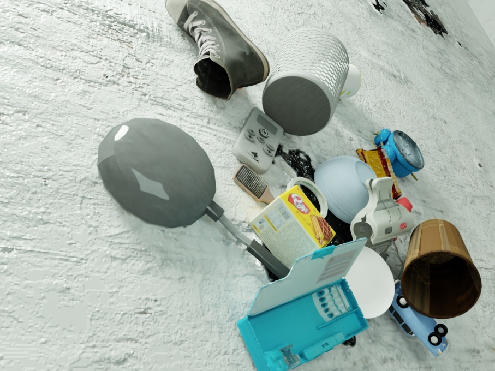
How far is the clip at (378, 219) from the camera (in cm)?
95.3
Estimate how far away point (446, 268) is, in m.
0.85
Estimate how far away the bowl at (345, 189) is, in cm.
101.0
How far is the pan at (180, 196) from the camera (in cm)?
73.6
